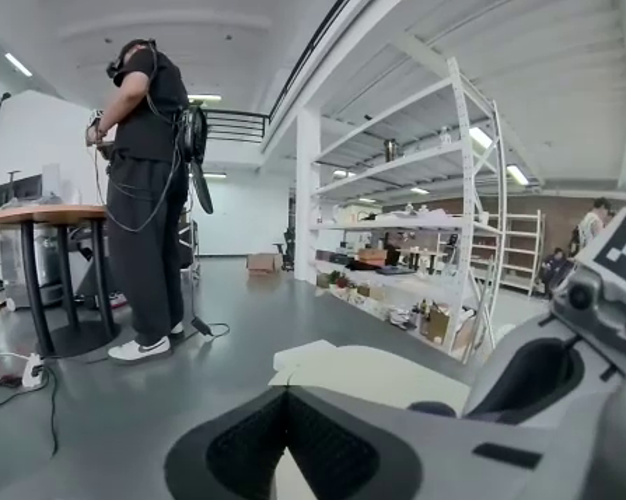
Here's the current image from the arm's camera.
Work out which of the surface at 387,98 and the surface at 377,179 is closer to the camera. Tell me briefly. Should be the surface at 377,179.
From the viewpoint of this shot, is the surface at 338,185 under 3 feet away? no
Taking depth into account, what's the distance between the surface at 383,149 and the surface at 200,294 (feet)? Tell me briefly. Around 8.1 feet, point to point.
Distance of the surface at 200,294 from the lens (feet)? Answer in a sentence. The surface at 200,294 sits about 6.4 feet away.
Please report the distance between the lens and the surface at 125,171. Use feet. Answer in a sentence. Its depth is about 2.1 feet.
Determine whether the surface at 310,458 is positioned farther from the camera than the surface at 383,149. no
